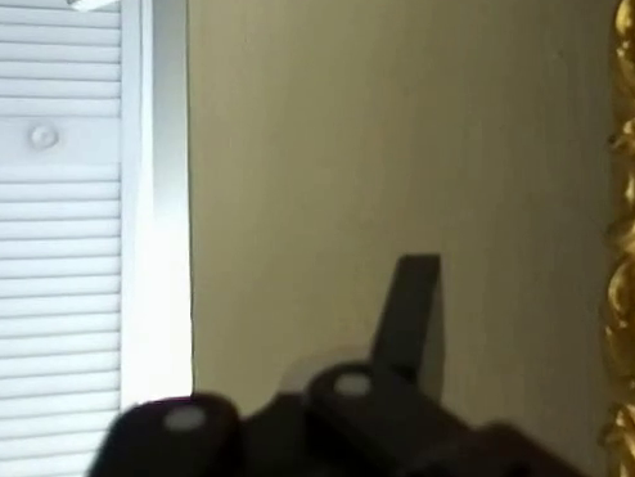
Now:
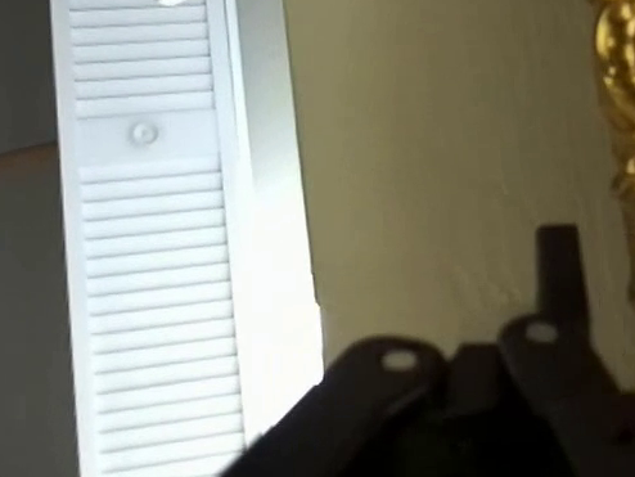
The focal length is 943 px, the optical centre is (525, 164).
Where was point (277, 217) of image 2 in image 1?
[174, 232]
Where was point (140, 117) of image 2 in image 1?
[41, 120]
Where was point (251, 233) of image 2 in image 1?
[146, 246]
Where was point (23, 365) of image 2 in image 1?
out of view
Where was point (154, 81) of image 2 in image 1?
[59, 85]
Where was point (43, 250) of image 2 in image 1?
out of view
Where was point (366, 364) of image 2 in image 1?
on the gripper
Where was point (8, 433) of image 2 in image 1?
out of view
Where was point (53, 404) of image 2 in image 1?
out of view
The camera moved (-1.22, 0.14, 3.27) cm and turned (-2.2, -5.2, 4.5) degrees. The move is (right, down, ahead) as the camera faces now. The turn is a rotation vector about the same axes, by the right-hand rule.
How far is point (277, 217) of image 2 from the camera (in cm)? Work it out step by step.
In image 1: (174, 232)
Lens distortion: small
Corrected for the turn = (174, 232) rotated by (2.2, 5.2, -4.5) degrees = (274, 217)
Shift in x = 274 - 277 = -3 px, too small to triangulate
Estimated depth ≈ 164.5 cm
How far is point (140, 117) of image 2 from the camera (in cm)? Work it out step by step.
In image 1: (41, 120)
Lens distortion: small
Corrected for the turn = (41, 120) rotated by (2.2, 5.2, -4.5) degrees = (141, 120)
Shift in y = 120 - 117 = 3 px, too small to triangulate
Estimated depth ≈ 165.5 cm
